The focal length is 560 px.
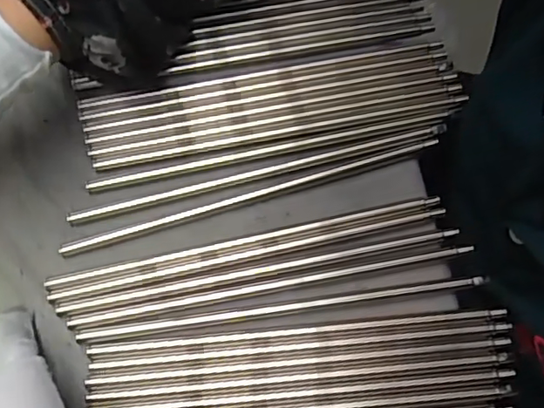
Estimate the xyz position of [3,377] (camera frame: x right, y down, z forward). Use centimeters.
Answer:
(-12.4, 8.0, 26.0)

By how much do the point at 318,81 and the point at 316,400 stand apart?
0.607 ft

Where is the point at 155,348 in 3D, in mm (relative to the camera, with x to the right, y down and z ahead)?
(-63, 78, 303)

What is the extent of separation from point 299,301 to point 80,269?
124mm

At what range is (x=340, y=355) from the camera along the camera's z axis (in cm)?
30.3

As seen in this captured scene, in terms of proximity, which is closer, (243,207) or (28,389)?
(28,389)

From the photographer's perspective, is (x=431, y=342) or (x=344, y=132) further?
(x=344, y=132)

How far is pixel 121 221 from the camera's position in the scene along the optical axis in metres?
0.324

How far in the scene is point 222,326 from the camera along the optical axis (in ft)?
1.009

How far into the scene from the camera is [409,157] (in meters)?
0.336

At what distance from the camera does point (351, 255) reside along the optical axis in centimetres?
31.8

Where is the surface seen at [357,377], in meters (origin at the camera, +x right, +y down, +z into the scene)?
(0.045, 0.092, 0.300)

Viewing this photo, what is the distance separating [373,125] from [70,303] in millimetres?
202

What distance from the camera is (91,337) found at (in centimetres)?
30.5

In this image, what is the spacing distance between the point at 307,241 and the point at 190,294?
0.071 meters

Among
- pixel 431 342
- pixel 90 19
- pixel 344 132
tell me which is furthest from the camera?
pixel 344 132

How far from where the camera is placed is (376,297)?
31.2 centimetres

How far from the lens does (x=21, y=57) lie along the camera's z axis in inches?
9.93

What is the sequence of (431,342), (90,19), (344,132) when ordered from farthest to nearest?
(344,132) → (431,342) → (90,19)

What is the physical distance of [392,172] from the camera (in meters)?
0.336

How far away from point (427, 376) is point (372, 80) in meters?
0.175

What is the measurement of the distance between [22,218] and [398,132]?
22.5cm

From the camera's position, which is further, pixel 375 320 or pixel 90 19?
pixel 375 320
